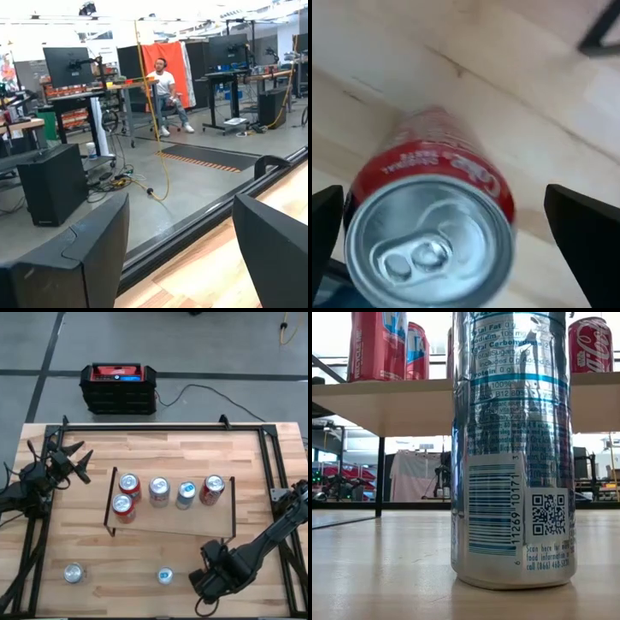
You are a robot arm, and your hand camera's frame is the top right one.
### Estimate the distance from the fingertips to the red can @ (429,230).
about 1.0 in

